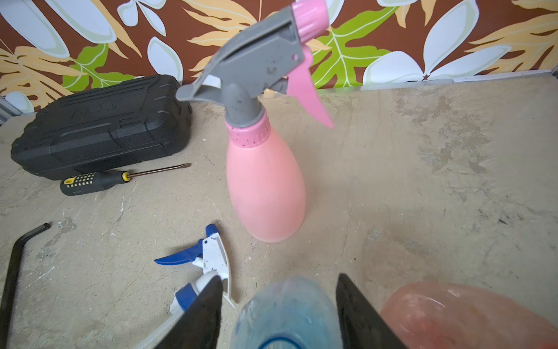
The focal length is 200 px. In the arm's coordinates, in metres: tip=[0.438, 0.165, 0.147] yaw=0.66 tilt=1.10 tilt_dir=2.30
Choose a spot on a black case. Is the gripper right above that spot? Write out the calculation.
Black case: at (105, 128)
Going straight down, the gripper lands at: (295, 307)
Offset right in the image ≈ -0.262 m
Offset up in the image ≈ 0.198 m
Image right, in the arm's axes = (cos(yaw), sin(yaw)) = (cos(0.66), sin(0.66)) = (0.790, 0.613)
Image up, in the arm's axes = (-sin(yaw), cos(yaw)) = (-0.613, 0.790)
Move = offset right * image right + offset up * image up = -0.262 * (0.790, 0.613) + 0.198 * (-0.613, 0.790) = (-0.328, -0.004) m
Target = tip + move = (0.438, 0.165) + (-0.328, -0.004) = (0.110, 0.161) m
Distance to move = sqrt((-0.328)^2 + (-0.004)^2) = 0.328 m
Lined up (within 0.02 m)? 0.328 >= 0.02, so no
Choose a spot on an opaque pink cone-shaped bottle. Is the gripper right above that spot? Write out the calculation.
Opaque pink cone-shaped bottle: at (264, 176)
Going straight down, the gripper lands at: (295, 307)
Offset right in the image ≈ -0.014 m
Offset up in the image ≈ 0.074 m
Image right, in the arm's axes = (cos(yaw), sin(yaw)) = (cos(0.66), sin(0.66)) = (0.790, 0.613)
Image up, in the arm's axes = (-sin(yaw), cos(yaw)) = (-0.613, 0.790)
Move = offset right * image right + offset up * image up = -0.014 * (0.790, 0.613) + 0.074 * (-0.613, 0.790) = (-0.056, 0.050) m
Target = tip + move = (0.438, 0.165) + (-0.056, 0.050) = (0.382, 0.215) m
Distance to move = sqrt((-0.056)^2 + 0.050^2) = 0.075 m
Lined up (within 0.02 m)? 0.075 >= 0.02, so no
